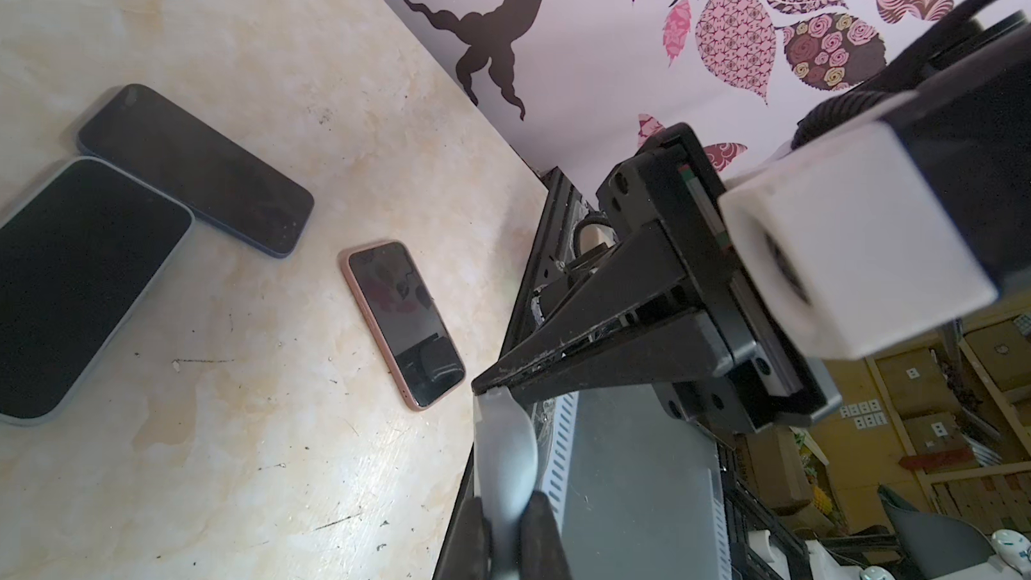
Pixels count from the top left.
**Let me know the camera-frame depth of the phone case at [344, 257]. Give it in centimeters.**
40 cm

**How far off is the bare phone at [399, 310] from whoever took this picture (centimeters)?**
40 cm

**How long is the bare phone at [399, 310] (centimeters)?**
15 cm

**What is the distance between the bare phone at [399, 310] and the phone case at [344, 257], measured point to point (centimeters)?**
7 cm

